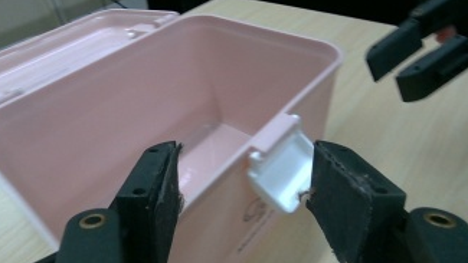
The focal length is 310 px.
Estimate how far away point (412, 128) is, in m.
0.342
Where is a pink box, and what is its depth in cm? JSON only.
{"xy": [136, 79], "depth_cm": 27.6}
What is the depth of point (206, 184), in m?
0.139
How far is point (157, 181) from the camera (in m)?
0.079
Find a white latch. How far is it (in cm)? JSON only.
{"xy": [282, 154], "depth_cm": 17.3}
